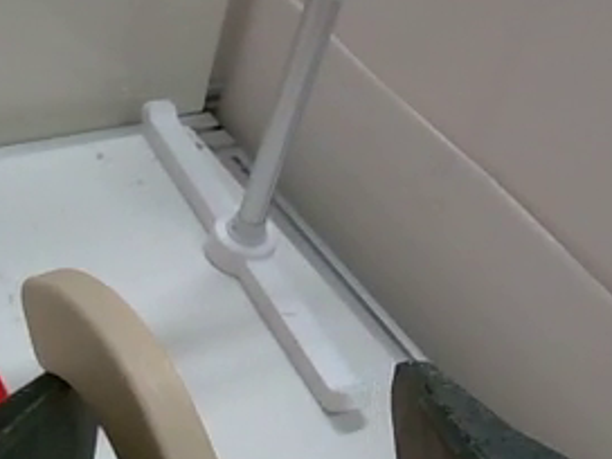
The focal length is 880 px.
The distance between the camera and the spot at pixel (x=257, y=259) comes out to 736 millimeters.
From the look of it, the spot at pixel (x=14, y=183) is 737 millimeters from the camera.
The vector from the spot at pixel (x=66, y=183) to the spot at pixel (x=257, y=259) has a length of 181 millimeters.
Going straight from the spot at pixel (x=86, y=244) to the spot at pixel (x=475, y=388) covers 350 millimeters.
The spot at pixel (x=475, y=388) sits 756 millimeters from the camera.
